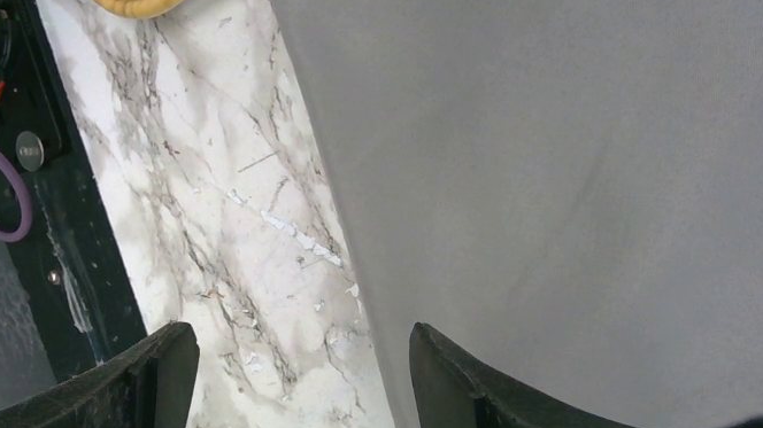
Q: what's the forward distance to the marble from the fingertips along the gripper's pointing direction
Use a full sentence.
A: In the gripper's forward direction, the gap from the tips to the marble measures 8 inches.
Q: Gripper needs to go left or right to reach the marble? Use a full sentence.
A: To reach the marble, the hand has to go left.
